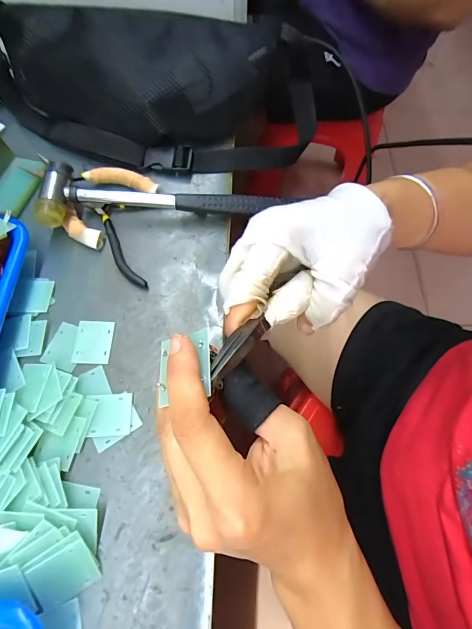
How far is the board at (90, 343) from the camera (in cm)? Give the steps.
Opposite edges: (92, 321), (92, 364)
Real span ≈ 3.6 cm
Apparent span = 364 − 321 = 43 px
Focal length ≈ 350 px
Depth = focal length × real span / apparent span = 350 × 3.6 / 43 = 29.3 cm
